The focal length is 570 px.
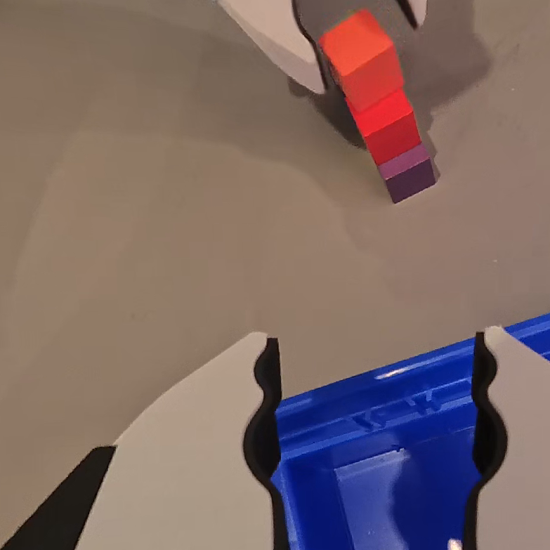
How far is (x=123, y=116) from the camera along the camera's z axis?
404mm

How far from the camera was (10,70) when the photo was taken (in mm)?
457

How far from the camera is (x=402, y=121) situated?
0.888ft

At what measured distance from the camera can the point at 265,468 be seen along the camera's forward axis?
0.331ft

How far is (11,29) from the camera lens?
18.52 inches

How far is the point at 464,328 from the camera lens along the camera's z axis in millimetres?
269

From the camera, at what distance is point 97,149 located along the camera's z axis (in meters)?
0.403

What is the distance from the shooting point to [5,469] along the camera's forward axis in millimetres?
346
